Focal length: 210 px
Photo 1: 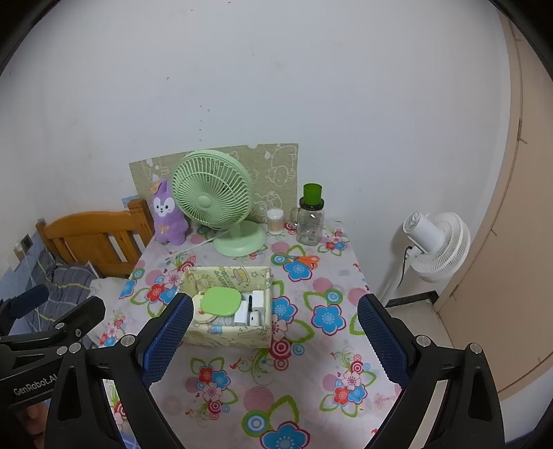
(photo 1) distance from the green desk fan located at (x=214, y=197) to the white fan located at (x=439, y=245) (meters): 0.76
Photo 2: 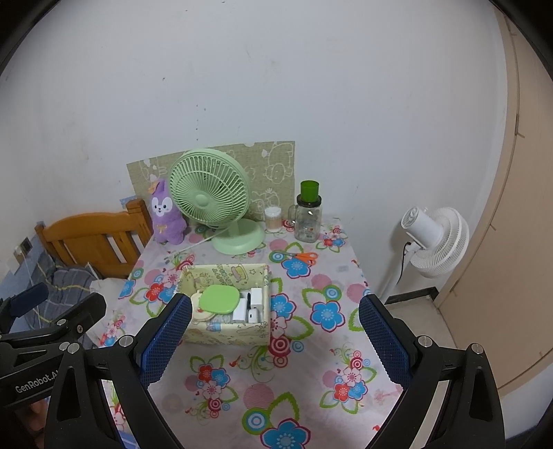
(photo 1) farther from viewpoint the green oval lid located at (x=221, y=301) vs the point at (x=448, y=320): point at (x=448, y=320)
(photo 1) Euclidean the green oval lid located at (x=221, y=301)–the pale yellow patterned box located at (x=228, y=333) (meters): 0.10
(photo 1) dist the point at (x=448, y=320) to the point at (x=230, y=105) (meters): 1.69
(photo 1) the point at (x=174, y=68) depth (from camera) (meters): 0.43
